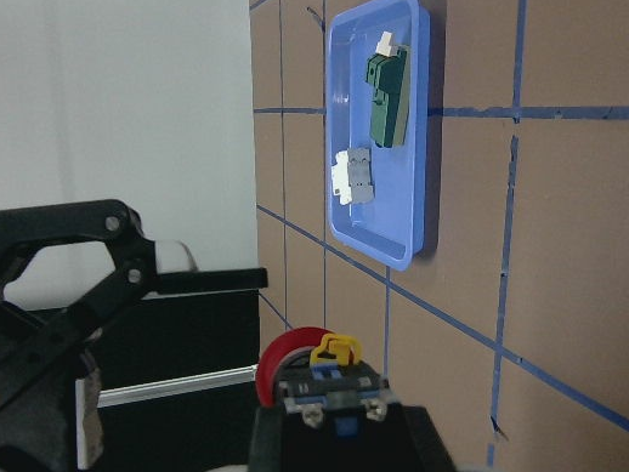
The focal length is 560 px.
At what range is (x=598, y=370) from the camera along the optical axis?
46.7 cm

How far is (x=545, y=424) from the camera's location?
530 millimetres

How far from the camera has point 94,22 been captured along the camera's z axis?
1847mm

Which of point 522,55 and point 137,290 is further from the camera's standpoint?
point 522,55

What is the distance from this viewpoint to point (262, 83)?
4.215ft

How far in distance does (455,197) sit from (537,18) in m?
0.202

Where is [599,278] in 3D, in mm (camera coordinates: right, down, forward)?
(229, 34, 459)

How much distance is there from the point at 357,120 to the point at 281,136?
38.0cm

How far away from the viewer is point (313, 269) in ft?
3.533

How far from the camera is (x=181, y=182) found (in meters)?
2.042

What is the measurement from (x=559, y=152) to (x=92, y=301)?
1.366ft

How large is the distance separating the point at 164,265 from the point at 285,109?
97.5 cm

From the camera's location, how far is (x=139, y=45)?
190.5 cm

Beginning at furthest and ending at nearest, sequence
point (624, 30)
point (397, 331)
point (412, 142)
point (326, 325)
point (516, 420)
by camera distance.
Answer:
point (326, 325) > point (397, 331) > point (412, 142) > point (516, 420) > point (624, 30)

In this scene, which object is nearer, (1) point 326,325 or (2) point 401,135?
(2) point 401,135

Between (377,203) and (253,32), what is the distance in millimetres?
711

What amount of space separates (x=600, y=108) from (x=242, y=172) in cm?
174.6

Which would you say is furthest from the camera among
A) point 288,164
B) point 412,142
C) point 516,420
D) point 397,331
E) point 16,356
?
point 288,164

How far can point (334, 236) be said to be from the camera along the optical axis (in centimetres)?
91.0

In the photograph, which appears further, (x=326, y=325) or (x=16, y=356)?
(x=326, y=325)

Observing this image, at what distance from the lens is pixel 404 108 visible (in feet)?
2.300

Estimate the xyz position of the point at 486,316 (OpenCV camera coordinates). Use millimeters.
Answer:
(181, 85, 600)

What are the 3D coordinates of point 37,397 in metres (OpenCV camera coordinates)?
(-0.091, 0.053, 0.183)
